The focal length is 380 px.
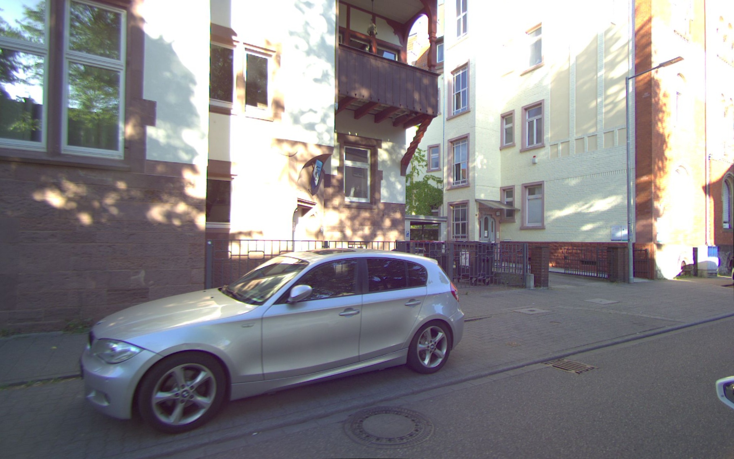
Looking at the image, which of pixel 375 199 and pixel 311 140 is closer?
pixel 311 140

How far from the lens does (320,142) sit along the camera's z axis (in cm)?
963

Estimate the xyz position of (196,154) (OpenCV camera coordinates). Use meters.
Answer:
(-3.01, -1.30, 6.52)

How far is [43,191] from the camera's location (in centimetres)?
551

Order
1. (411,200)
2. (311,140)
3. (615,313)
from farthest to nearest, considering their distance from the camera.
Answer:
(411,200), (311,140), (615,313)

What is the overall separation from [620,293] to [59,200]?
12.4m

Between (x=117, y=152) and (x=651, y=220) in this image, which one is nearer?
(x=117, y=152)

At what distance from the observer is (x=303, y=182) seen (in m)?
9.75

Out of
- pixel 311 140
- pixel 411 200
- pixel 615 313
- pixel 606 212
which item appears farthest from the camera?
pixel 411 200

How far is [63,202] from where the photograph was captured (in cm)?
562

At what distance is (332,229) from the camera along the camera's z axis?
11.7 metres

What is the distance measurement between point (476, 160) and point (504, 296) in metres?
12.8

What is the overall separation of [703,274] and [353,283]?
57.6 ft

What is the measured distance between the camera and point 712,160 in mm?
17788

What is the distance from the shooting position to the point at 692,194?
17.1 meters

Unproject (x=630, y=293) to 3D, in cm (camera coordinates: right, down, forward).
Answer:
(708, 159, 1022)

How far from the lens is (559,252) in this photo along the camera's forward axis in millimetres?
18074

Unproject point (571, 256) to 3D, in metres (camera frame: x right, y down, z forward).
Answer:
(7.99, 0.90, 14.90)

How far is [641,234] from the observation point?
14.9m

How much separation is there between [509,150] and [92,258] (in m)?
19.7

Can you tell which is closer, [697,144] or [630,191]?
[630,191]

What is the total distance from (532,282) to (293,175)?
7550 millimetres

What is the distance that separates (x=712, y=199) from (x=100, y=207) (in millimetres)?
23641
